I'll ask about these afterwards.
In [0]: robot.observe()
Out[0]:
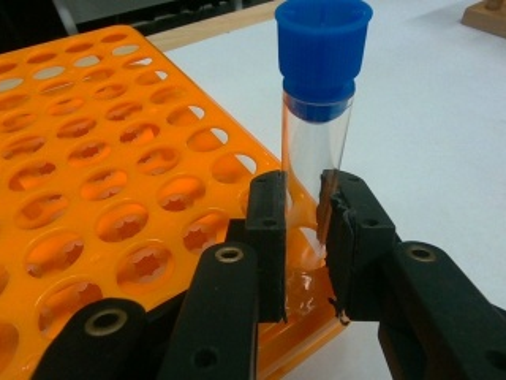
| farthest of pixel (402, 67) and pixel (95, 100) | pixel (402, 67) |
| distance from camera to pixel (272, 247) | 8 centimetres |
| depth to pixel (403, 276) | 6 centimetres |
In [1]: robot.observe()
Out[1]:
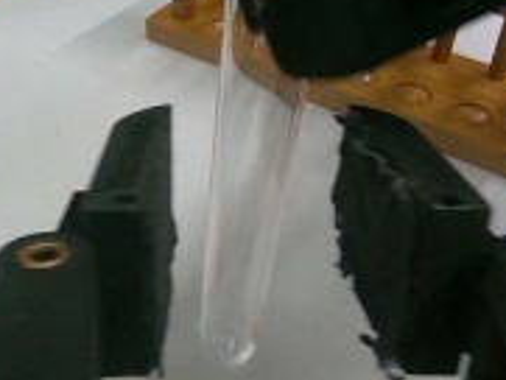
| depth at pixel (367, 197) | 9 centimetres |
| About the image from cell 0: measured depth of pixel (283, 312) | 8 centimetres |
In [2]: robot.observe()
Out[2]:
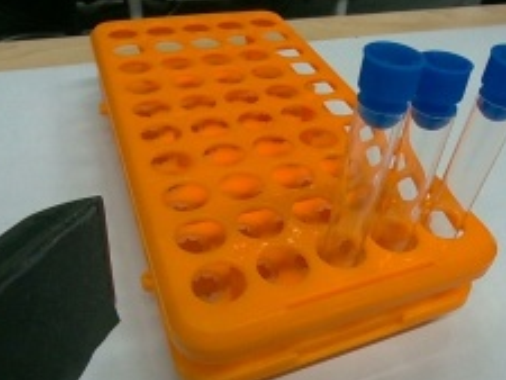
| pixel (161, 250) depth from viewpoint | 17 centimetres |
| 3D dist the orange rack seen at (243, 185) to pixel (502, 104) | 10 centimetres |
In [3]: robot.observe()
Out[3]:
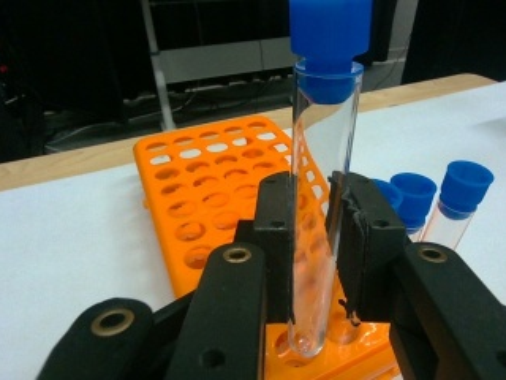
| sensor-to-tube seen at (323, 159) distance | 7 centimetres |
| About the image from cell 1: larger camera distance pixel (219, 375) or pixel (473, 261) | pixel (219, 375) |
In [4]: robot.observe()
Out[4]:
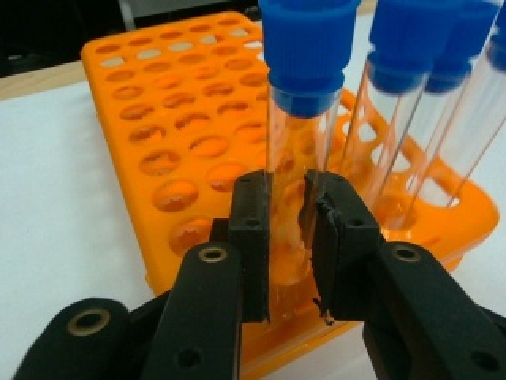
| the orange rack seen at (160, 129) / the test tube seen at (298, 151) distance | 12 centimetres |
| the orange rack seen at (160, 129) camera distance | 17 centimetres |
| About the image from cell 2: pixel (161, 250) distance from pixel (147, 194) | 3 centimetres |
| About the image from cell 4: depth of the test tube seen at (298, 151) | 7 centimetres |
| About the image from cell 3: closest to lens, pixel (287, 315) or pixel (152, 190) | pixel (287, 315) |
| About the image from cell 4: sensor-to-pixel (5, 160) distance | 23 centimetres |
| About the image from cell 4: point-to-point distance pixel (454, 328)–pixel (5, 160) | 27 centimetres |
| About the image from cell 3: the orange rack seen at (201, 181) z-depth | 25 centimetres |
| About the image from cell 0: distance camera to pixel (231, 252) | 7 centimetres |
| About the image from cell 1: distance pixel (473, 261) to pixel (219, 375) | 16 centimetres |
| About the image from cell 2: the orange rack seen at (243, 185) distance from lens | 20 centimetres |
